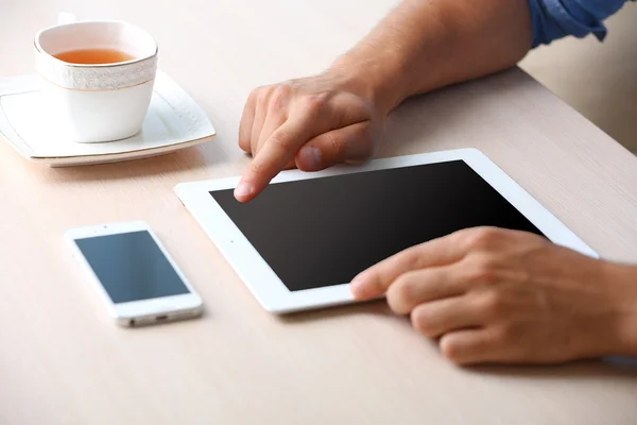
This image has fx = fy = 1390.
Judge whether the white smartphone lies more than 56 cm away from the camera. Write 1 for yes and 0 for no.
1
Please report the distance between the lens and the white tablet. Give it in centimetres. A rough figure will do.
98
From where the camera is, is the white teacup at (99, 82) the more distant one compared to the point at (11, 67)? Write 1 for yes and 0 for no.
0
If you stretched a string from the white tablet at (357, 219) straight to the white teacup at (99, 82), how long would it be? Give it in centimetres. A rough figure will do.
21
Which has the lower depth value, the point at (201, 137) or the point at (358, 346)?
point at (358, 346)
